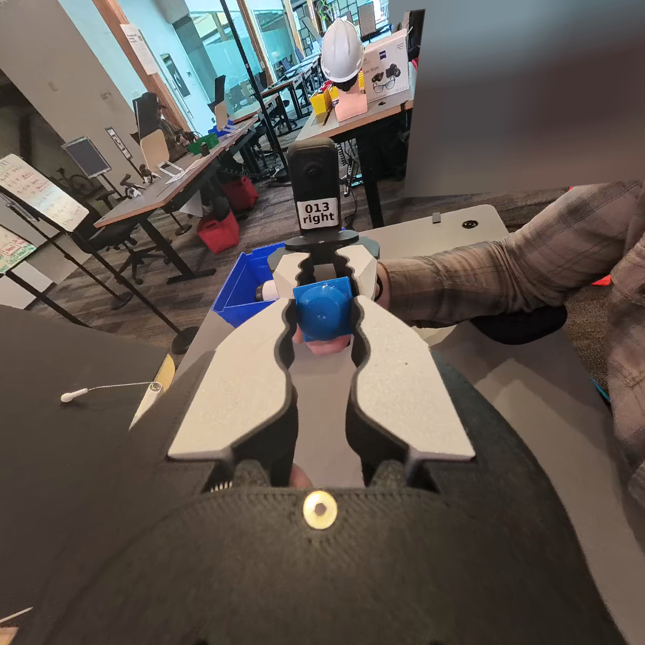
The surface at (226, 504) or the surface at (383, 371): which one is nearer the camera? The surface at (226, 504).
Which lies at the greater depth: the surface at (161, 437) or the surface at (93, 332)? The surface at (93, 332).
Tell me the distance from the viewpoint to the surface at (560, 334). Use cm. Approx. 40.8 cm.
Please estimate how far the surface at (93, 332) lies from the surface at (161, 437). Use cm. Approx. 42.4 cm.
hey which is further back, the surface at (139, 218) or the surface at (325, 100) The surface at (139, 218).
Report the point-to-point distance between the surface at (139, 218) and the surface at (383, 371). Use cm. Approx. 267.6 cm.
